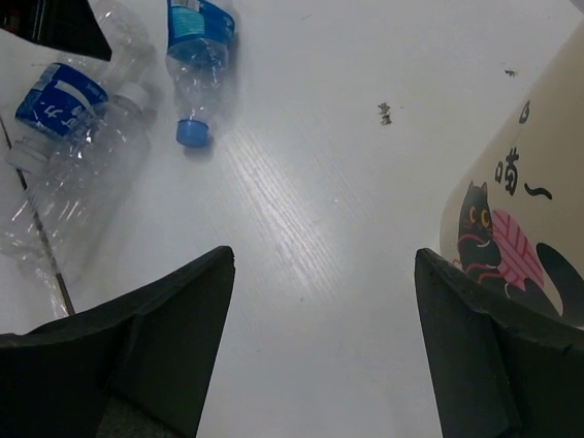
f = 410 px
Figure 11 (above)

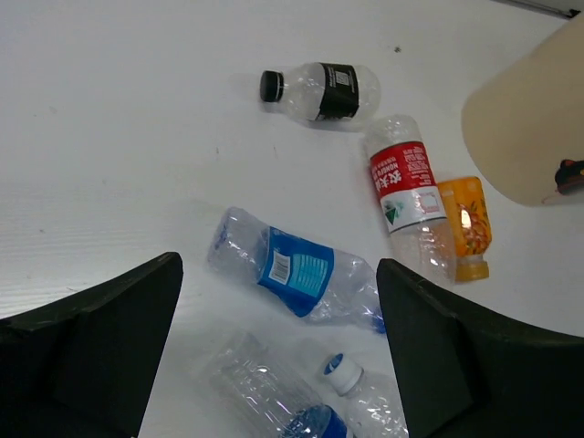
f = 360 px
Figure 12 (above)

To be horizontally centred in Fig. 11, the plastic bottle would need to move right.
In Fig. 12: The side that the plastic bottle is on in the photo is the right.
